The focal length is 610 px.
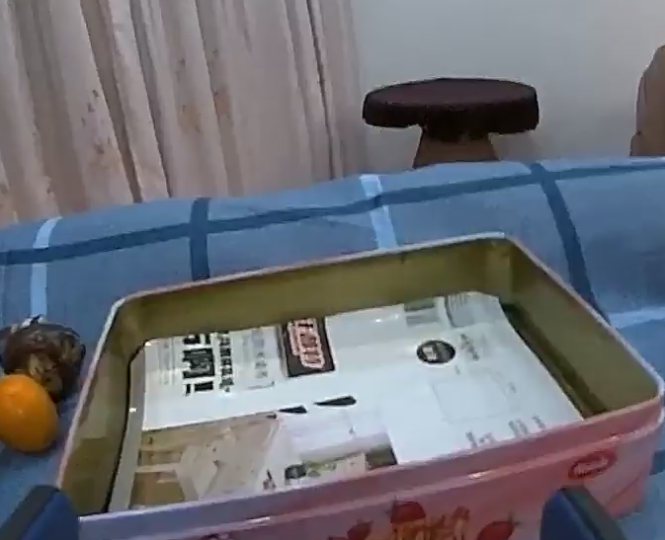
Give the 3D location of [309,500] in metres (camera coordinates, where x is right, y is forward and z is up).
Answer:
(-0.006, 0.158, -0.063)

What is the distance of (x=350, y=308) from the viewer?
1.013 feet

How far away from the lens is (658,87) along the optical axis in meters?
1.394

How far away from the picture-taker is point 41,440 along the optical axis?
0.246 m

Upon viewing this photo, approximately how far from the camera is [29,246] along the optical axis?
1.153 ft

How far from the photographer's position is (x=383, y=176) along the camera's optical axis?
1.198 feet

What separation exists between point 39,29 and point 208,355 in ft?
4.130

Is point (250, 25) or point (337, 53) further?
point (337, 53)

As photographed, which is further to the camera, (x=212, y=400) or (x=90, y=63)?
(x=90, y=63)

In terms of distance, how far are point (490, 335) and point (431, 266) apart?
46 millimetres

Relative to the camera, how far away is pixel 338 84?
241.5cm

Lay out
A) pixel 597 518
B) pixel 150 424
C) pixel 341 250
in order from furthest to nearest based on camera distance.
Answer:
pixel 341 250, pixel 150 424, pixel 597 518

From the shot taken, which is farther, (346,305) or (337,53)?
(337,53)

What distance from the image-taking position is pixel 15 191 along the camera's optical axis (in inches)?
48.18

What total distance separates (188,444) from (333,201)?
169mm

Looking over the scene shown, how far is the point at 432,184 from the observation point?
35.3 cm

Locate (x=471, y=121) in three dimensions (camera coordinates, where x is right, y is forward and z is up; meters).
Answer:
(0.460, 1.931, 0.494)

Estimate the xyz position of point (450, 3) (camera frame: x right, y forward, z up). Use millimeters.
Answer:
(484, 2285, 1098)

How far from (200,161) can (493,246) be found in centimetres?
154.9

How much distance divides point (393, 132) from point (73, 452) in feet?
8.265

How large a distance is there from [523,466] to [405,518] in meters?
0.038

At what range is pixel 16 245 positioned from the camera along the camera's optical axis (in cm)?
35.4

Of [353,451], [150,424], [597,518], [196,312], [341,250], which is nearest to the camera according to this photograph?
[597,518]
